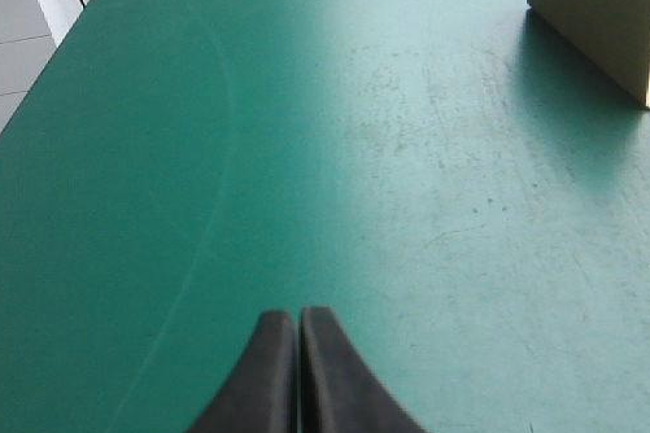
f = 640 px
**How far must the end effector move forward until its tips are level with the box at (598, 21) (m)?**
0.377m

**lateral offset of the box at (598, 21) from the gripper fingers (m)?**
0.225m to the right

**Find the gripper-frame vertical offset from the pointing axis to the box at (598, 21). Give it in m.**
0.019m up

